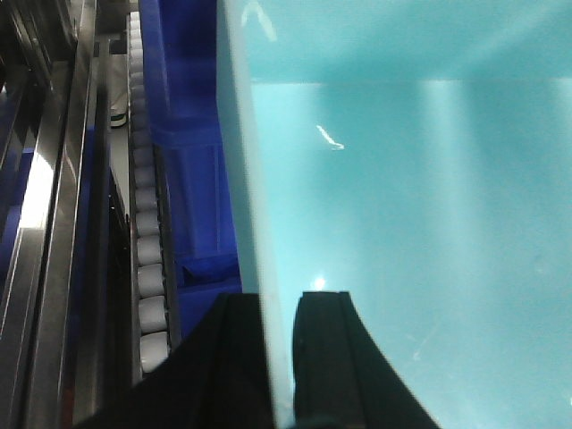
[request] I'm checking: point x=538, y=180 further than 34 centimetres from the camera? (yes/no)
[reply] no
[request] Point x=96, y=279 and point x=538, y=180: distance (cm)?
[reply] roughly 37.5 centimetres
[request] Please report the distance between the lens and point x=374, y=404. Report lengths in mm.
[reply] 71 millimetres, roughly.
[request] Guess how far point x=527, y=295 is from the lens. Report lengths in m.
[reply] 0.222 metres, roughly.
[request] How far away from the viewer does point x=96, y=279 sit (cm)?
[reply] Around 42.6 centimetres.
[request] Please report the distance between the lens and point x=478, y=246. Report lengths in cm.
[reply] The camera is 22.4 centimetres from point x=478, y=246.
